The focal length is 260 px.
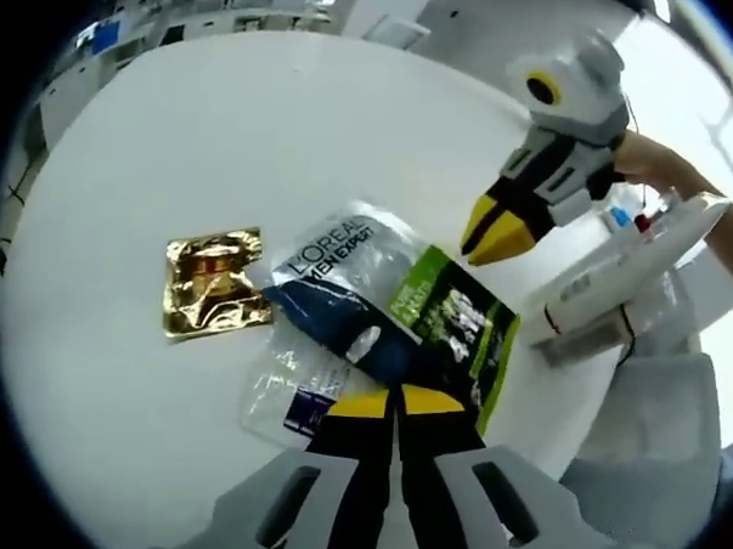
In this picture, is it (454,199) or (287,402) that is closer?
(287,402)

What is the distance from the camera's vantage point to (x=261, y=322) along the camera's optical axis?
4.92 inches

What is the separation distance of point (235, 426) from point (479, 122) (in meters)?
0.590

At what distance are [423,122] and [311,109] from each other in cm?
16.3

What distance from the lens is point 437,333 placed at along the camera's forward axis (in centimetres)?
14.1

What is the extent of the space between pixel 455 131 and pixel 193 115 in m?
0.359

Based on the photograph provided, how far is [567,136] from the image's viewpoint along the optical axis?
0.409 ft

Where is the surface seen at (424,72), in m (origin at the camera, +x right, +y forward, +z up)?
(0.156, 0.563, 0.590)

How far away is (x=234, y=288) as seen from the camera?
0.128 meters

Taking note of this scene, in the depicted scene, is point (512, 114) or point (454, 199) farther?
point (512, 114)

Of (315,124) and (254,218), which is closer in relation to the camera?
(254,218)

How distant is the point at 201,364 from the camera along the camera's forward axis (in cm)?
10.3

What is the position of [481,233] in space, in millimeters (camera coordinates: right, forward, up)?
(85, 175, 30)

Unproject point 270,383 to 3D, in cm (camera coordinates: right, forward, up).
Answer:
(-4.7, 11.1, -5.2)

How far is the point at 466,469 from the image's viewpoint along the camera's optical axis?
0.153 ft

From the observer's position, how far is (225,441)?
0.089m

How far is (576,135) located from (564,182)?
4.3cm

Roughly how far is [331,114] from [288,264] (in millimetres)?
207

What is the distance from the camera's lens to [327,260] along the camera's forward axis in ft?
0.482

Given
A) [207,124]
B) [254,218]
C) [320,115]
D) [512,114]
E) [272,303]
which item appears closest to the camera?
[272,303]

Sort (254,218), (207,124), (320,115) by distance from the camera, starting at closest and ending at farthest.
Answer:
(254,218), (207,124), (320,115)

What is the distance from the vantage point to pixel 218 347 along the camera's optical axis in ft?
0.363

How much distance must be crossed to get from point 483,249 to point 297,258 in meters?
0.118
